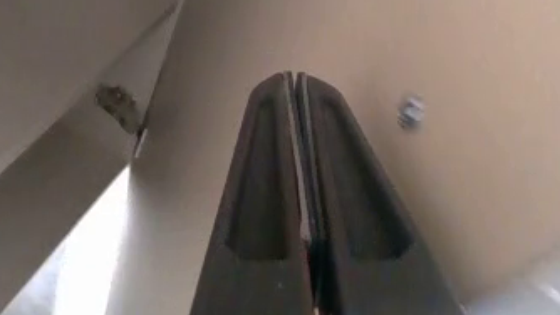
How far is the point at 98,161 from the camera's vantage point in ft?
2.102

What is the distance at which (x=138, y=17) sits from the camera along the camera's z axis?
44.1cm

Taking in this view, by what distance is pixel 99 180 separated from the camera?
63.1 cm

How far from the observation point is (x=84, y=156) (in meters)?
0.636
